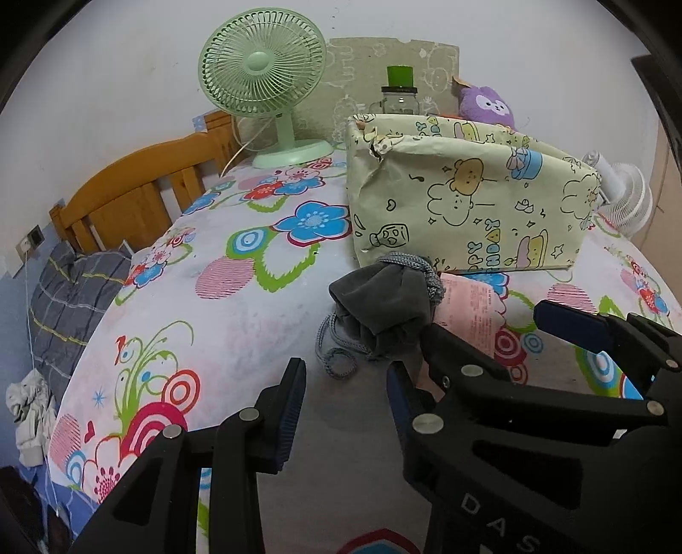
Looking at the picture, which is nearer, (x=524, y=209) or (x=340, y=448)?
(x=340, y=448)

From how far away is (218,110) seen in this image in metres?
0.447

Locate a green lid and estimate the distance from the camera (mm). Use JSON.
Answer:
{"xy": [400, 76], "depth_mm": 357}

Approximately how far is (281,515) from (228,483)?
2.35 inches

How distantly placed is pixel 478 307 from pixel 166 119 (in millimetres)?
799

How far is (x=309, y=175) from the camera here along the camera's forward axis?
1.218ft

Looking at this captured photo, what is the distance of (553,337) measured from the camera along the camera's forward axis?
13.1 centimetres

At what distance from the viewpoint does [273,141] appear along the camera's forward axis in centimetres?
53.7

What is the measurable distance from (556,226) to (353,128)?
162 millimetres

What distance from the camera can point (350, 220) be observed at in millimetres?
249

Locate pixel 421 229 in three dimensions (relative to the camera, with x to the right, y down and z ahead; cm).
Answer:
(4.6, -4.0, 14.7)

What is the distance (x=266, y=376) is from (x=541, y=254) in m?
0.214

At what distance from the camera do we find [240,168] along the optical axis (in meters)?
0.478

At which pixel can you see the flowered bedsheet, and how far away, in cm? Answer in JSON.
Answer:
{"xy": [238, 323], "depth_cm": 16.6}

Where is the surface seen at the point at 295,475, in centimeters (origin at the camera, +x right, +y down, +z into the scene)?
(-2.2, 8.0, 9.7)

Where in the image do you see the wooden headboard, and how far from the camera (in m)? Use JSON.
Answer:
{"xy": [140, 183], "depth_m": 0.548}

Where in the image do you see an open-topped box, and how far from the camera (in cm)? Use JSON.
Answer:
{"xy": [460, 200], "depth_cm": 13.4}

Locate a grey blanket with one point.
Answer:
[73,289]

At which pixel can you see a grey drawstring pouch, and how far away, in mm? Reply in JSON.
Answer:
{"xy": [379, 311], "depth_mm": 122}

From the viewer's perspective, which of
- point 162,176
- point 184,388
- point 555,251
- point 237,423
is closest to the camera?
point 237,423

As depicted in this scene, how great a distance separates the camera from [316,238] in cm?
23.0

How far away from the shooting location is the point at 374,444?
0.105 metres
